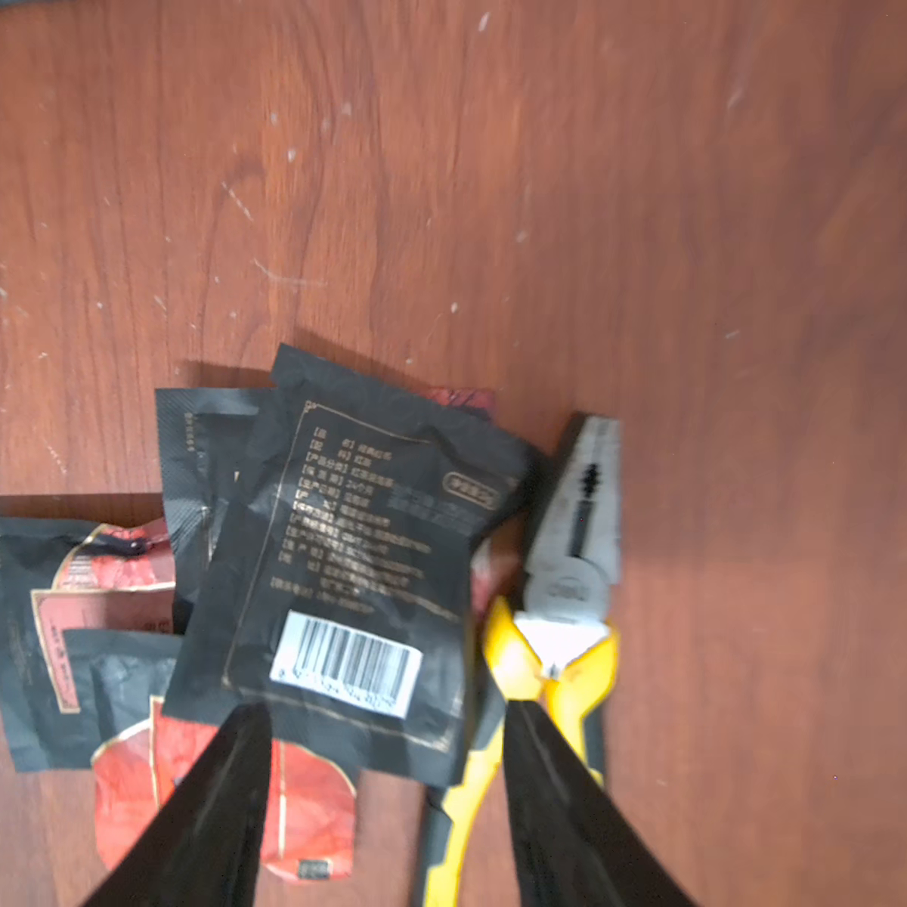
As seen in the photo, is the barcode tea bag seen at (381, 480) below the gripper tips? No.
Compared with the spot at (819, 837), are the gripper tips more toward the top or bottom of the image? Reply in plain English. The gripper tips are closer to the top edge than the spot at (819, 837).
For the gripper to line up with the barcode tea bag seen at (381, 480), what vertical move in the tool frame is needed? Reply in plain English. The barcode tea bag seen at (381, 480) is 0.024 meters up.
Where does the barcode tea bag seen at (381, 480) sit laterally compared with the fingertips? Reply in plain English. From here, 0.004 meters left.
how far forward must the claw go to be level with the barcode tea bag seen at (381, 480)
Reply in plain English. Looks like 0.049 meters.
